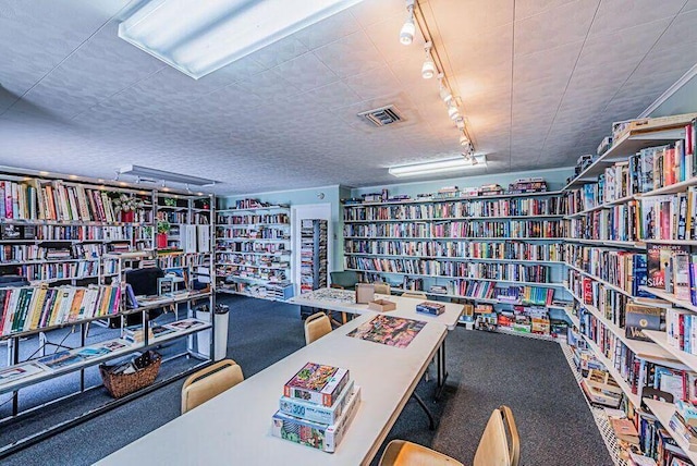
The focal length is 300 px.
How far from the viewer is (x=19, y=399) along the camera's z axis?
2.75 meters

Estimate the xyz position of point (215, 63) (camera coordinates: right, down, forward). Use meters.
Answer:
(-0.73, -0.93, 1.65)

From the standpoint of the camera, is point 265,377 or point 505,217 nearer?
point 265,377

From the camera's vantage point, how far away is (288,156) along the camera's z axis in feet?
12.4

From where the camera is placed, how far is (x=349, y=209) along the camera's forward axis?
5.89m

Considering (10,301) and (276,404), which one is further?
(10,301)

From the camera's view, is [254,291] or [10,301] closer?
[10,301]

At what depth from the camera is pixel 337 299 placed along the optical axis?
339 centimetres

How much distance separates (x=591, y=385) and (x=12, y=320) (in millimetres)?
4616

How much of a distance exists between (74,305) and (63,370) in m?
0.49

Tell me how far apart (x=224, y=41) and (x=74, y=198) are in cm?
201

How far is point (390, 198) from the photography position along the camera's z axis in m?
5.48

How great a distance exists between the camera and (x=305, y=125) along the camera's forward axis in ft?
8.98

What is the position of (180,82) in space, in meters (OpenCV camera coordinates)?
(-1.10, -0.99, 1.97)

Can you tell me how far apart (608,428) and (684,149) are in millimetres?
2089

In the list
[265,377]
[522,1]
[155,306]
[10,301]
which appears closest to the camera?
[522,1]

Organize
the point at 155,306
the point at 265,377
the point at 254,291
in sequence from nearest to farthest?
the point at 265,377, the point at 155,306, the point at 254,291

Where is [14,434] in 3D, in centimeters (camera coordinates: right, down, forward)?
(-254, 154, 228)

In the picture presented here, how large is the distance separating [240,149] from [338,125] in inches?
54.5

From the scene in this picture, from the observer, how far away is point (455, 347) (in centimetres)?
393

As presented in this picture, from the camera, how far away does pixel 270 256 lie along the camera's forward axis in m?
6.80

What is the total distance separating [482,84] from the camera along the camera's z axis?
6.65ft

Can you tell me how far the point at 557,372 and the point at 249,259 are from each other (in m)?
6.10
